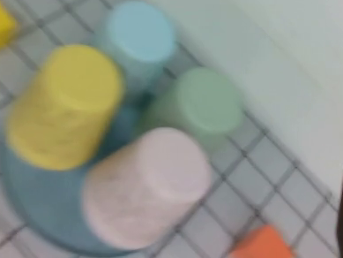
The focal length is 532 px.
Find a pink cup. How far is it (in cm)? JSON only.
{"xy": [145, 189], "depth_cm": 37.5}
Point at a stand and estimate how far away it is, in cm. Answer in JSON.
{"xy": [33, 193], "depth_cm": 47.9}
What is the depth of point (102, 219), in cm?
41.7
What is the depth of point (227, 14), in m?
0.573
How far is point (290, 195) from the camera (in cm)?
59.8
